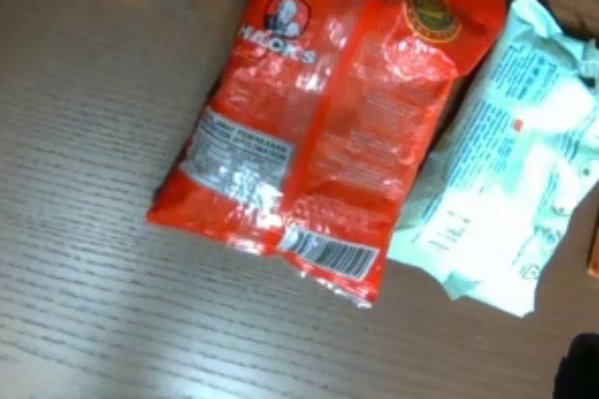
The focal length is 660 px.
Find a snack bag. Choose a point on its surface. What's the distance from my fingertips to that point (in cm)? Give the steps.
Where the fingertips would meet: pixel (262, 369), depth: about 9.5 cm
Snack bag: pixel (375, 13), depth: about 25.8 cm
Ahead = object depth - fingertip depth = 25.8 - 9.5 = 16.3 cm
Right of the fingertips: about 4.3 cm
Down from the fingertips: about -8.2 cm
Total distance = sqrt(ahead^2 + right^2 + down^2) = sqrt(16.3^2 + 4.3^2 + (-8.2)^2) = 18.7 cm
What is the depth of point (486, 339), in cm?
33.3
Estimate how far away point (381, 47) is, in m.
0.261
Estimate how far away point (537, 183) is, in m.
0.286
